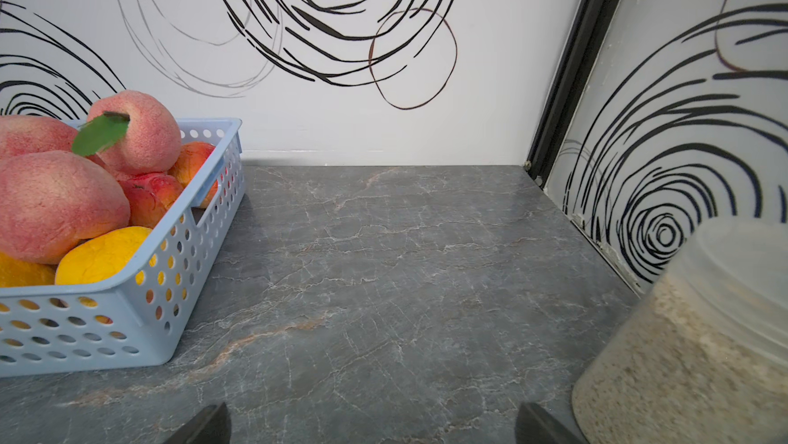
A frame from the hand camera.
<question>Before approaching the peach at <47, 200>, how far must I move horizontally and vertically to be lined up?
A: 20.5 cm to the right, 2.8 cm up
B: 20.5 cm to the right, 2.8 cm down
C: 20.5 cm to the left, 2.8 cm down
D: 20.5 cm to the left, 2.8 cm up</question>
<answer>D</answer>
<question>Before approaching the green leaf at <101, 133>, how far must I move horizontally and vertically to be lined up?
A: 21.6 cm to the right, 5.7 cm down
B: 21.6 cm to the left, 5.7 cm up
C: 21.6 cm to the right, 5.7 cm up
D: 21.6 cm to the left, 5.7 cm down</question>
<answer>B</answer>
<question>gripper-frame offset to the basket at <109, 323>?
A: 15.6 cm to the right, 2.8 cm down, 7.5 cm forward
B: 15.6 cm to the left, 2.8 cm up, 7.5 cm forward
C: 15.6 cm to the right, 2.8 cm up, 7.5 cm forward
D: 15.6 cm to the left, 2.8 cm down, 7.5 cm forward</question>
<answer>D</answer>
